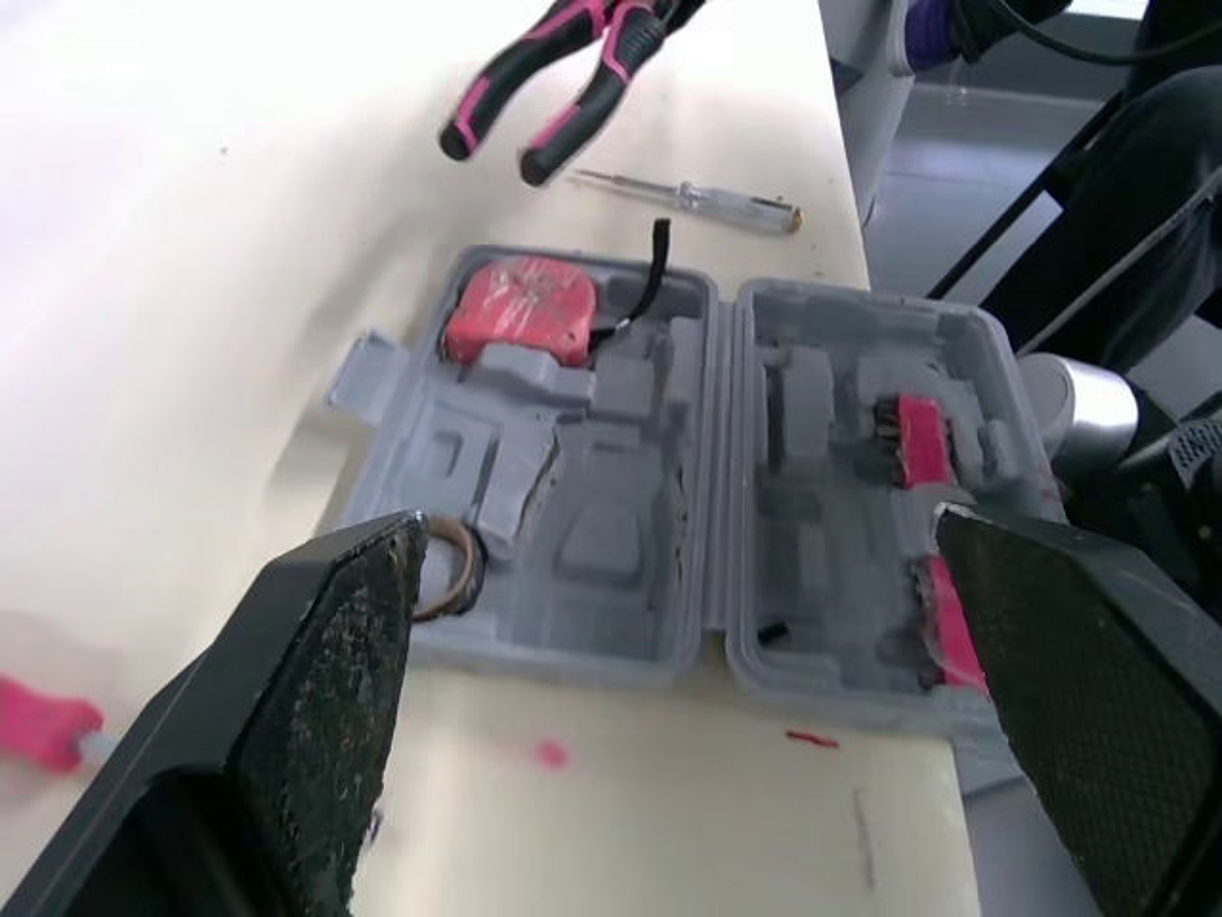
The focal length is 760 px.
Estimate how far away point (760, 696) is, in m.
0.218
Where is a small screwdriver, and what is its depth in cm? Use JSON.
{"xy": [760, 214], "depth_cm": 39.9}
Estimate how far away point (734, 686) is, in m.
0.235
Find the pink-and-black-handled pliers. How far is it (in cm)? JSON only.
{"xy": [638, 27], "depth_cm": 32.0}
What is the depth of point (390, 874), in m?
0.199
